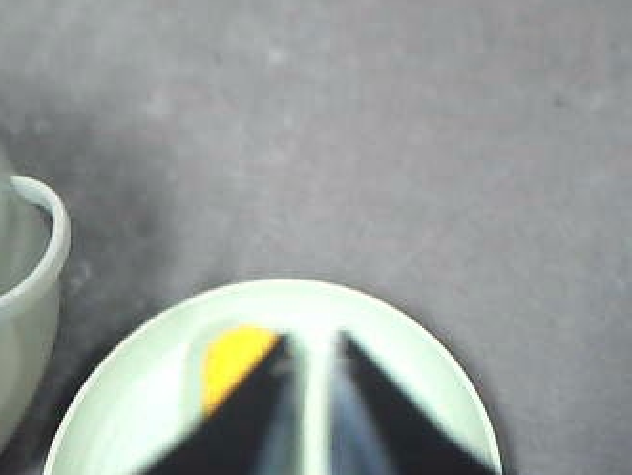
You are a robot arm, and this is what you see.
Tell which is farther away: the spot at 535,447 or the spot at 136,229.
spot at 136,229
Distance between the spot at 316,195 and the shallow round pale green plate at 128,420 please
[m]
0.168
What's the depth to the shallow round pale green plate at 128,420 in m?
0.421
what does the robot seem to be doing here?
it seems to be picking up or putting down a yellow object on a plate.
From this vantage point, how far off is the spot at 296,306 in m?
0.439
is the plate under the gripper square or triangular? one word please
round
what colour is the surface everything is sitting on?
grey
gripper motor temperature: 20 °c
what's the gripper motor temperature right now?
the gripper motor is at 20 °c.
